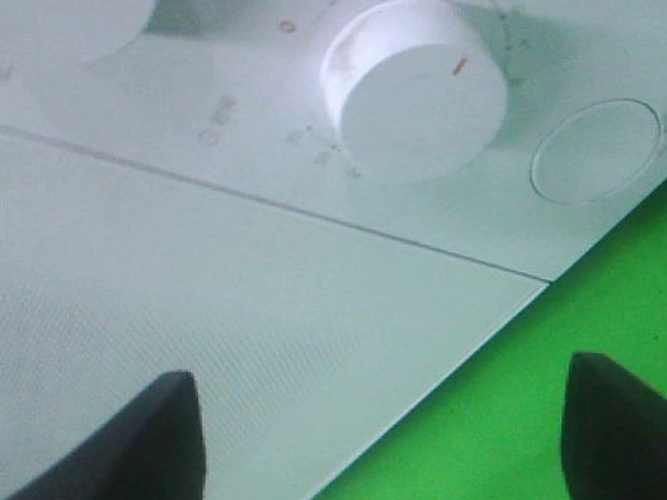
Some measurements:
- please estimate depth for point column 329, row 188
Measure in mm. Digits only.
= 171
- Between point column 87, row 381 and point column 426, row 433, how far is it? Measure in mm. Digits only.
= 127
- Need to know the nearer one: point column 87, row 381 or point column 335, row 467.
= point column 87, row 381
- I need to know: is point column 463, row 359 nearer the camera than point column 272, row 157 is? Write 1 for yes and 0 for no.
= 0
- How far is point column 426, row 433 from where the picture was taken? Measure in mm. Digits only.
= 274
